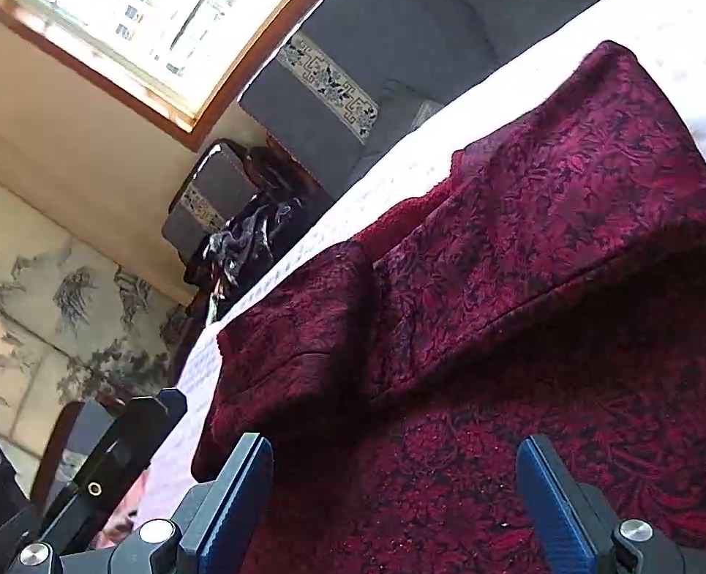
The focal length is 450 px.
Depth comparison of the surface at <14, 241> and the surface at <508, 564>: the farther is the surface at <14, 241>.
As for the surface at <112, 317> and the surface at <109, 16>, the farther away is the surface at <112, 317>.
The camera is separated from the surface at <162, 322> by 2.03 metres.
